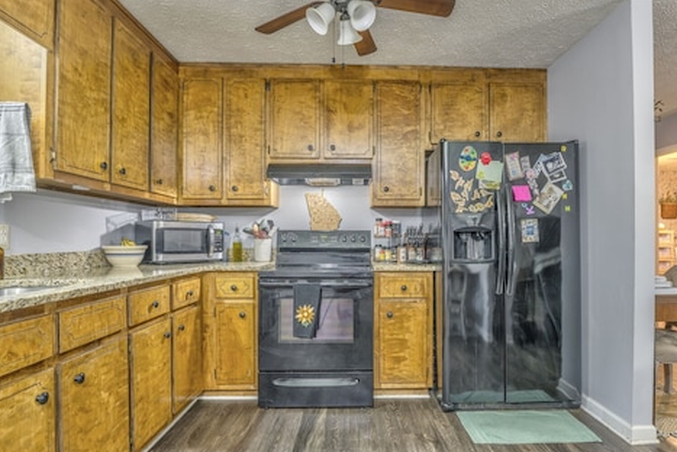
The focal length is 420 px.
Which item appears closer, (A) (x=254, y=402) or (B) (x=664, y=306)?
(B) (x=664, y=306)

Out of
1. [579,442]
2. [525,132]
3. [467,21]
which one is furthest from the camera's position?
[525,132]

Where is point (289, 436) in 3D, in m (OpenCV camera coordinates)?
(-0.27, 1.19, 2.36)

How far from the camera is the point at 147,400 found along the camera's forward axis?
217 cm

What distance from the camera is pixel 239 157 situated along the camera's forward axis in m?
3.33

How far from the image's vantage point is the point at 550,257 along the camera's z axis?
2.61m

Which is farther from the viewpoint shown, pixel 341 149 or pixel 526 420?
pixel 341 149

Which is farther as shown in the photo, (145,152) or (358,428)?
(145,152)

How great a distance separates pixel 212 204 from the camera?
11.2 ft

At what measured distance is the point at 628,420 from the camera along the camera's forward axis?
2.14m

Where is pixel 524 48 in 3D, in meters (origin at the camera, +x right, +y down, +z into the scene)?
(1.31, -1.25, 2.88)

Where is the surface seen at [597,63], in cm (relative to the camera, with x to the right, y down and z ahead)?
(162, -102, 251)

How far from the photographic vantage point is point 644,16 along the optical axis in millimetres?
2194

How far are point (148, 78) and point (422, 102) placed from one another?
194 cm

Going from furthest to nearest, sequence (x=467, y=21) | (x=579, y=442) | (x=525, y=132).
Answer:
(x=525, y=132)
(x=467, y=21)
(x=579, y=442)

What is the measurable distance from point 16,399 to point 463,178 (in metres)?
2.37

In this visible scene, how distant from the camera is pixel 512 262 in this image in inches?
101

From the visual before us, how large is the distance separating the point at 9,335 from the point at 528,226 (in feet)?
8.47

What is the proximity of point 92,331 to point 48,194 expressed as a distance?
1.11m

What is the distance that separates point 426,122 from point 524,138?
2.57 ft

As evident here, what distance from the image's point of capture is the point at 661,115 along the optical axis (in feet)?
14.0

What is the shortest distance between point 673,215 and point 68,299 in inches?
312

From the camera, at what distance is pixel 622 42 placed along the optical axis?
226cm
